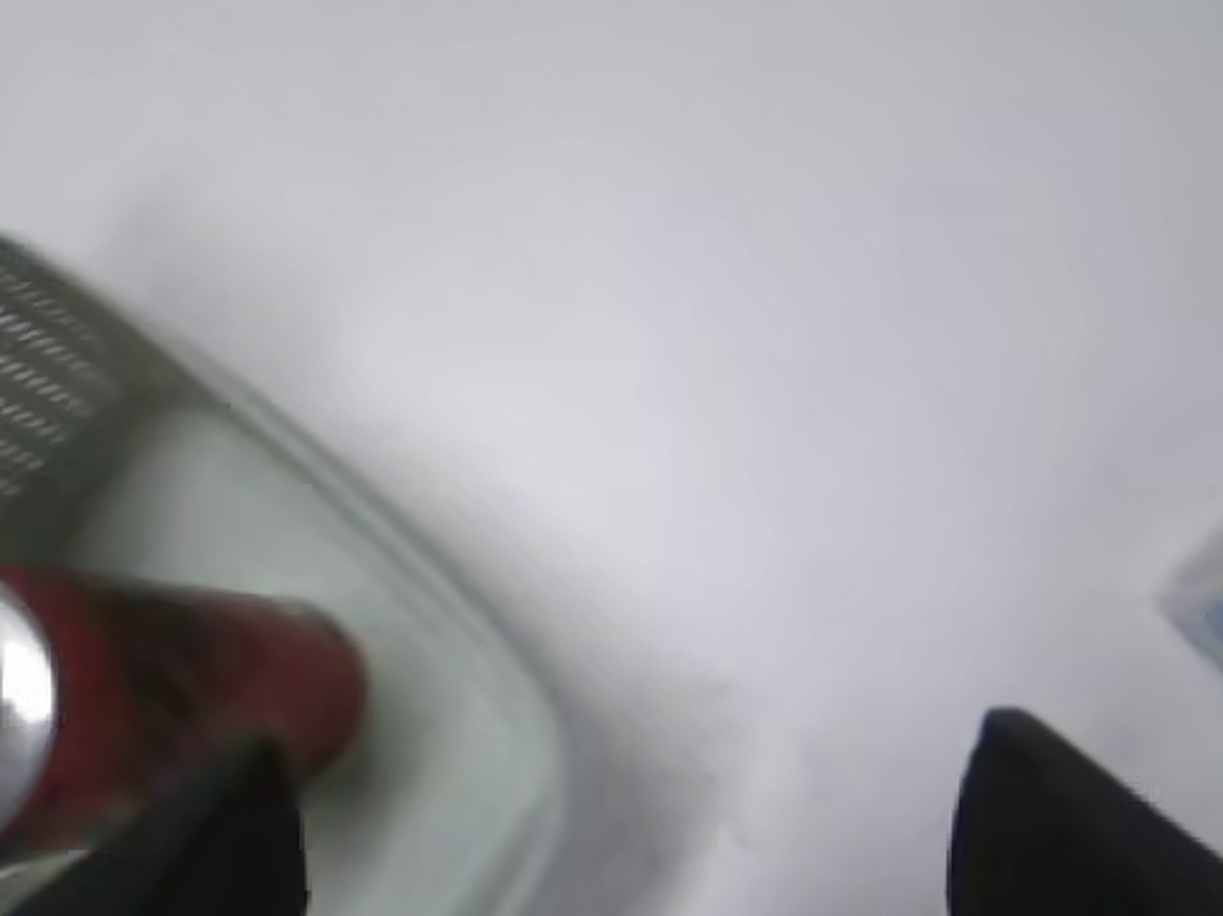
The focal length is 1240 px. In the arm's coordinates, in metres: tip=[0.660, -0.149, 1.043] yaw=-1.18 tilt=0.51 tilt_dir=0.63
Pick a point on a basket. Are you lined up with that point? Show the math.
Basket: at (422, 734)
Going straight down, the gripper lands at: (726, 702)
Error right in the picture ≈ -0.097 m
Error up in the picture ≈ -0.010 m
Picture right, in the arm's axes = (cos(yaw), sin(yaw)) = (cos(-1.18), sin(-1.18)) = (0.381, -0.925)
Picture up, in the arm's axes = (-sin(yaw), cos(yaw)) = (0.925, 0.381)
Move = error right · picture right + error up · picture up = -0.097 · (0.381, -0.925) + (-0.010) · (0.925, 0.381) = (-0.046, 0.086) m
Goal = tip + move = (0.660, -0.149) + (-0.046, 0.086) = (0.614, -0.063) m
Distance to move = √((-0.046)² + 0.086²) = 0.098 m
Lined up (within 0.02 m)? 0.098 ≥ 0.02, so no
